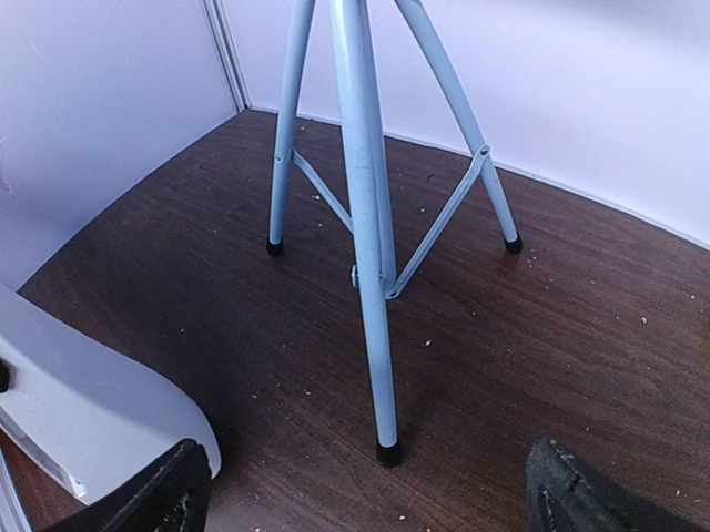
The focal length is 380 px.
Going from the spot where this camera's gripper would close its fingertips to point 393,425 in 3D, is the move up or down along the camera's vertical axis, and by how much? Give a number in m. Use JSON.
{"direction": "down", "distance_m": 0.053}

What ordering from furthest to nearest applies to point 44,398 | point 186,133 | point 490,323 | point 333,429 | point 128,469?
point 186,133 > point 490,323 > point 333,429 > point 128,469 > point 44,398

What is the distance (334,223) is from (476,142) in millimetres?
227

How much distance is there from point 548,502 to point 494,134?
493mm

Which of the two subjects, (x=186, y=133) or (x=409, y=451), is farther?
(x=186, y=133)

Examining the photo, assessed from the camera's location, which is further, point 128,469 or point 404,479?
point 404,479

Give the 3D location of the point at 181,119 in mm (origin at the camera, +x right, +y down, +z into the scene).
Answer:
(-366, -296, 672)

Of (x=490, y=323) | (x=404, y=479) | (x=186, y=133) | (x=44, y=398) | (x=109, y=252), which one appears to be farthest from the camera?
(x=186, y=133)

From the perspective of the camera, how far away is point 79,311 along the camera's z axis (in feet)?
1.321

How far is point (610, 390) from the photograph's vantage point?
0.263 metres

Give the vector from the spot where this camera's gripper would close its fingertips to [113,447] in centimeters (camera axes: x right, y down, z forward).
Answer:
(-14.5, 5.2, 7.6)

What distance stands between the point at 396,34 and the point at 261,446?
531 millimetres

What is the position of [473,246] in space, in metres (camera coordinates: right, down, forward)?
(0.122, -0.018, 0.395)

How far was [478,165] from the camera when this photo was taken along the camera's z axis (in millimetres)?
268

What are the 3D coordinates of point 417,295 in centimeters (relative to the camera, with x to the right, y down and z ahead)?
(5.6, 3.1, 36.3)

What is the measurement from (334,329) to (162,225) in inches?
12.86

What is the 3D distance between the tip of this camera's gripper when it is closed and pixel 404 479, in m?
0.191

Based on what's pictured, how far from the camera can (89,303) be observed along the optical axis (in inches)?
16.16

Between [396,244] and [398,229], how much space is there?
0.076ft

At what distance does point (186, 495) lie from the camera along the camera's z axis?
0.078m

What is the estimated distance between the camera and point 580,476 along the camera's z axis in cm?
6.4

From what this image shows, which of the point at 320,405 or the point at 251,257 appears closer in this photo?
the point at 320,405

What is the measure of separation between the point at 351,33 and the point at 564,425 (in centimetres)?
30.6

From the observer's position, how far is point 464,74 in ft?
1.483

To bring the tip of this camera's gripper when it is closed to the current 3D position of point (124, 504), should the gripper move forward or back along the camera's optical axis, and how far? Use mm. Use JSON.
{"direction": "back", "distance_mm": 36}

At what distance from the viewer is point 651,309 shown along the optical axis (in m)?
0.306

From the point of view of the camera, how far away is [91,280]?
0.439m
